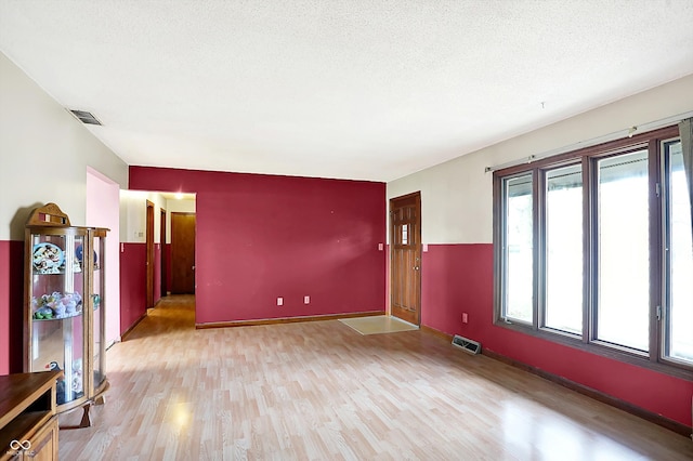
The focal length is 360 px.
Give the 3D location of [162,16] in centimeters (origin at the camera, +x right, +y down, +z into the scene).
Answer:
(-90, -105, 179)

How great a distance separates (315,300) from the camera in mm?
6191

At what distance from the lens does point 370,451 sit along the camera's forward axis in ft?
7.52

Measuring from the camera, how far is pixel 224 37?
1970mm

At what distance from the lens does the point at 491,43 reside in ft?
6.69

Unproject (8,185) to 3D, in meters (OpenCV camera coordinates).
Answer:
(-2.01, -0.27, 2.17)

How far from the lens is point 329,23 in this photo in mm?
1843

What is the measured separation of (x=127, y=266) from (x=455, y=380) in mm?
4626

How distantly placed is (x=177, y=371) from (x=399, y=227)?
403 centimetres

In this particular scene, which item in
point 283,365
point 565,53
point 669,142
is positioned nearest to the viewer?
point 565,53

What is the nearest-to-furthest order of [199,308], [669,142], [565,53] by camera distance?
1. [565,53]
2. [669,142]
3. [199,308]

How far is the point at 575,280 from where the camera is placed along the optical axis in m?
3.40

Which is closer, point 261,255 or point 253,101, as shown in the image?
point 253,101

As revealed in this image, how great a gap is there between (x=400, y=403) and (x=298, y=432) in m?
0.90

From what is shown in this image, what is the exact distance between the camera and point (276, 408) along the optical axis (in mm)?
2889

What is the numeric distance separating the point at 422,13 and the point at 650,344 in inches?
111

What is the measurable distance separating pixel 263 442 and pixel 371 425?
760 mm

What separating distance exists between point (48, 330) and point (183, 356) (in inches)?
72.9

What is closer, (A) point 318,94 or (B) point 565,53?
(B) point 565,53

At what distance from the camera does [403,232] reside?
6234 millimetres

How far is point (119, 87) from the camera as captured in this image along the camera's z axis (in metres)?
2.61

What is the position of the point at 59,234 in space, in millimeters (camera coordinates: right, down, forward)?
(-1936, 26, 2455)

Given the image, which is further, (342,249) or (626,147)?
(342,249)
